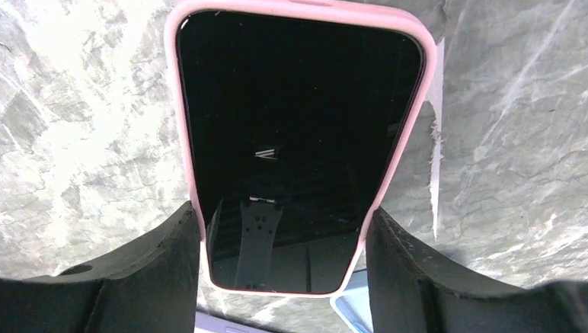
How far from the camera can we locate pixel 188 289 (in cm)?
10.8

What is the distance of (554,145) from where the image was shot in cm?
12.1

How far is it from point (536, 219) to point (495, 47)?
0.096 meters

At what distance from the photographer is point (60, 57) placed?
10.7 centimetres

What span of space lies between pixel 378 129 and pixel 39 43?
4.35 inches

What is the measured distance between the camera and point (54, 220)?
165 millimetres

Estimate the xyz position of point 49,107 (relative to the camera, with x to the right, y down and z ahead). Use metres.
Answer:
(-0.088, -0.021, 0.121)

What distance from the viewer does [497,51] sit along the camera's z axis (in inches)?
3.88

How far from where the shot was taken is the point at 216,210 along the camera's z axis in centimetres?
13.4

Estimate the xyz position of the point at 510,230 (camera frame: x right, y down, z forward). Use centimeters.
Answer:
(10.6, 3.1, 15.6)

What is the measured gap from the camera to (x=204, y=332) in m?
0.228

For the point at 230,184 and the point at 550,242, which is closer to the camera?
the point at 230,184

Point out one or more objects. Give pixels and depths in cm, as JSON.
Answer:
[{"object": "pink phone case", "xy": [302, 6], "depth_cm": 8.6}]

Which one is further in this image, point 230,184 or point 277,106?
point 230,184

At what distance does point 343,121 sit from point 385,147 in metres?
0.019

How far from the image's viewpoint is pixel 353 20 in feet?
0.285

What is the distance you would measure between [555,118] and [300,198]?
0.318 ft

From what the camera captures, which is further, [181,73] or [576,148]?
[576,148]
